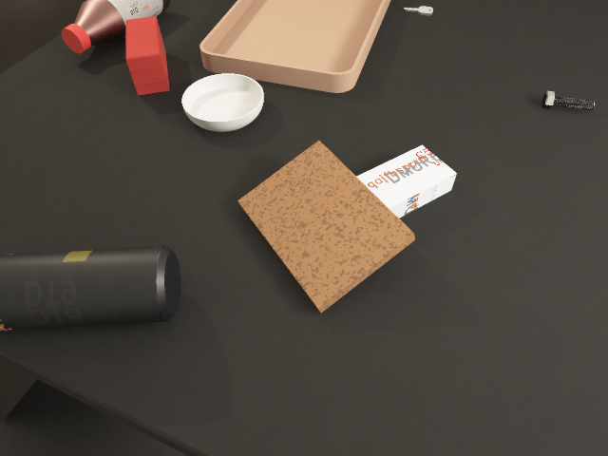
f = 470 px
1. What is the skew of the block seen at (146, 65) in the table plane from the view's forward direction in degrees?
13
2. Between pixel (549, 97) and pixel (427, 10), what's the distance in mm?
232
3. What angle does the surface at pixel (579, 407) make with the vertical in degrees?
90
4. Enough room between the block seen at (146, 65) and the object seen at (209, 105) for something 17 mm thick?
yep
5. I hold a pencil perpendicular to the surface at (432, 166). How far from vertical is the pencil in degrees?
0
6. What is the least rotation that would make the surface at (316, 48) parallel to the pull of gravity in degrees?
90
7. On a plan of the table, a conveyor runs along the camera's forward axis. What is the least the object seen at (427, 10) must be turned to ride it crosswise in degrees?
13
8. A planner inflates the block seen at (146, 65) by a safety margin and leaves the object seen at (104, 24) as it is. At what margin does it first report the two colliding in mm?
24
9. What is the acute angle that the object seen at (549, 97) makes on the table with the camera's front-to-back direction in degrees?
75
